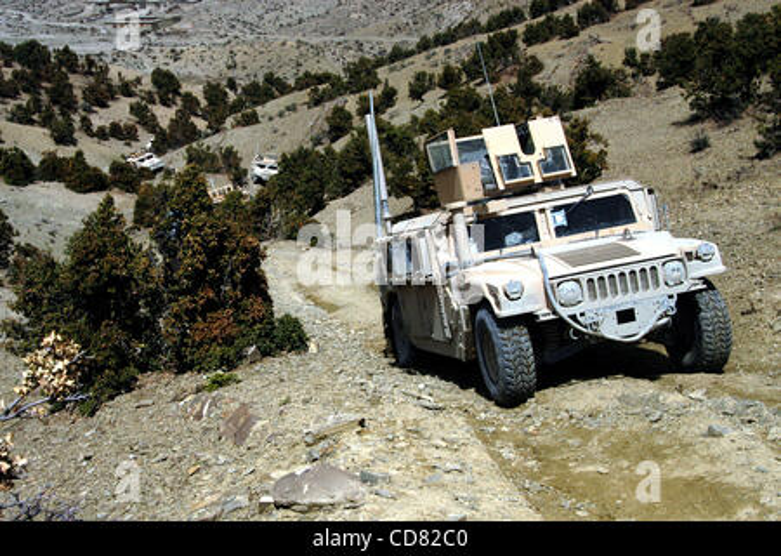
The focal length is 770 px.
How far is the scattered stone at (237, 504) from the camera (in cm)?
600.6
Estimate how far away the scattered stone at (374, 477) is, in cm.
598.8
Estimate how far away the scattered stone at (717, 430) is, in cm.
644.5
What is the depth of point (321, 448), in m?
7.12
